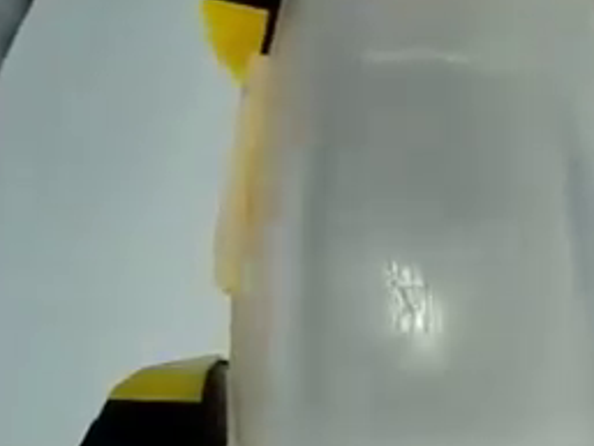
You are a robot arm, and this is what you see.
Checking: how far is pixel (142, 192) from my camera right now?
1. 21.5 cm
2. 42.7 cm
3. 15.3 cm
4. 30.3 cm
1. 21.5 cm

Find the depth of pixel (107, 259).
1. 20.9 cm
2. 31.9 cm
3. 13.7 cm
1. 20.9 cm

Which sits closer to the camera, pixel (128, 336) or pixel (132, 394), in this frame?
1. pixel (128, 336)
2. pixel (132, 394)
2. pixel (132, 394)

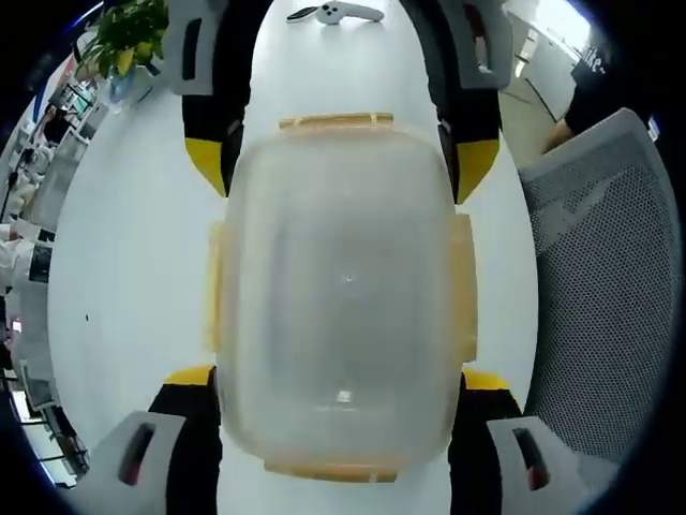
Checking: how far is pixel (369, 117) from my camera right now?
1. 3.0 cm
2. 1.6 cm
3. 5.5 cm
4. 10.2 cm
4. 10.2 cm

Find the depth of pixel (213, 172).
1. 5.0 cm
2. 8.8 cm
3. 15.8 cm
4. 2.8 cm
2. 8.8 cm

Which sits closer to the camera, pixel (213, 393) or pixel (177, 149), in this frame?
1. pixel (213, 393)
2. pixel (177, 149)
1. pixel (213, 393)

